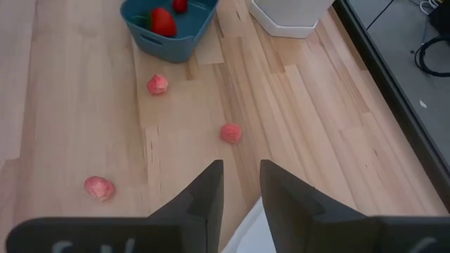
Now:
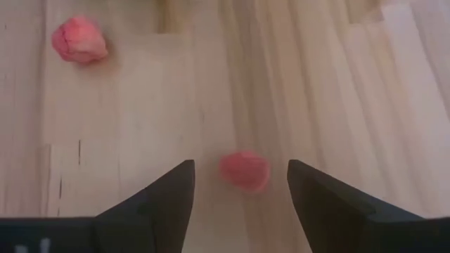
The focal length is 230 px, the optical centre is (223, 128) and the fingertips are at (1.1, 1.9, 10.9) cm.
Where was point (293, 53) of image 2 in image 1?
[247, 87]
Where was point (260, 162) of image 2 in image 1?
[236, 127]
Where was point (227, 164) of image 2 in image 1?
[222, 130]
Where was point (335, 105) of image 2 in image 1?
[268, 109]
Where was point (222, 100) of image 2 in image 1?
[218, 107]
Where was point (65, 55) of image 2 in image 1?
[153, 90]
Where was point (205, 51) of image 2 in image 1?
[209, 87]
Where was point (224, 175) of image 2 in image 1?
[221, 136]
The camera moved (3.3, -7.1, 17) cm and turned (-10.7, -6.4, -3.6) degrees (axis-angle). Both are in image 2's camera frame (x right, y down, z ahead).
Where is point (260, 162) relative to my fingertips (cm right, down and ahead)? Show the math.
Same point in image 1: (236, 127)
Lens distortion: small
With the camera's turn undone = (236, 127) rotated by (10.7, 6.4, 3.6) degrees = (264, 85)
Parallax in y = 85 - 162 = -77 px
Pixels from centre = 85 - 128 = -43 px
Depth = (focal length * move down - pixels from centre * move ahead) / parallax = (230 * (-7.1) - (-43) * 17) / (-77) = (-1633 - (-731)) / (-77) = -902 / (-77) = 11.7 cm
Right of the camera = (x - centre x) * depth / focal length = (260 - 223) * 11.7 / 230 = 1.9 cm
Down from the camera = (y - centre y) * depth / focal length = (162 - 128) * 11.7 / 230 = 1.7 cm
From the fingertips = (right, down, depth) - fingertips = (1.9, 1.7, 11.7) - (1.1, 1.9, 10.9) = (0.8, -0.2, 0.8) cm
Would the fingertips close on that exact spot? maybe
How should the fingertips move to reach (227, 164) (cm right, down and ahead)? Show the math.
Same point in image 1: (222, 130)
Lens distortion: small
With the camera's turn undone = (222, 130) rotated by (10.7, 6.4, 3.6) degrees = (249, 87)
Parallax in y = 87 - 164 = -77 px
Pixels from centre = 87 - 128 = -41 px
Depth = (focal length * move down - pixels from centre * move ahead) / parallax = (230 * (-7.1) - (-41) * 17) / (-77) = (-1633 - (-697)) / (-77) = -936 / (-77) = 12.2 cm
Right of the camera = (x - centre x) * depth / focal length = (227 - 223) * 12.2 / 230 = 0.2 cm
Down from the camera = (y - centre y) * depth / focal length = (164 - 128) * 12.2 / 230 = 1.9 cm
From the fingertips = (right, down, depth) - fingertips = (0.2, 1.9, 12.2) - (1.1, 1.9, 10.9) = (-0.9, 0.0, 1.3) cm
Would the fingertips close on that exact spot? maybe
